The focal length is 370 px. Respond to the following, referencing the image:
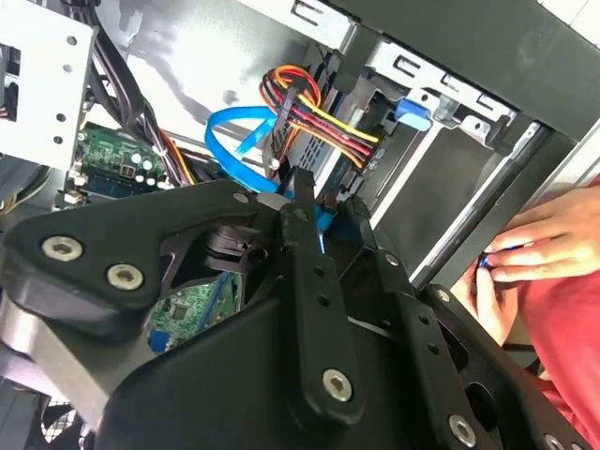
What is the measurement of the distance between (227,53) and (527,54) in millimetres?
216

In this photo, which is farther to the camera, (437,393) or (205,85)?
(205,85)

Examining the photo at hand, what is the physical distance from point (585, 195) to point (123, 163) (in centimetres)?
48.4

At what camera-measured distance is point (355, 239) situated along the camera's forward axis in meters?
0.131

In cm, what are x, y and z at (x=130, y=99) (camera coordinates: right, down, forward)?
(-8.5, -6.2, 18.7)

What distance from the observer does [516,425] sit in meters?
0.081

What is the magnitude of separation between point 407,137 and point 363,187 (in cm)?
3.4

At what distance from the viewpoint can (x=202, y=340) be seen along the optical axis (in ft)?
0.223

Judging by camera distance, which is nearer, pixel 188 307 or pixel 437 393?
pixel 437 393

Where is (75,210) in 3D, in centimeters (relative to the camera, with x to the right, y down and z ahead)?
(-4.5, -0.3, 7.5)

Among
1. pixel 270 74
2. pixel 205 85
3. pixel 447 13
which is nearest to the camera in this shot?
pixel 447 13

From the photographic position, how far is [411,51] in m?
0.149

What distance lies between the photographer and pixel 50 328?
2.50 inches

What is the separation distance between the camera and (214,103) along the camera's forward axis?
0.314 m

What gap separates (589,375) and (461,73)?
0.549 metres

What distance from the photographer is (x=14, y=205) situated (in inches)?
12.02

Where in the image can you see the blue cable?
[217,148]

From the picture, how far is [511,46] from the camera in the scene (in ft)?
0.495
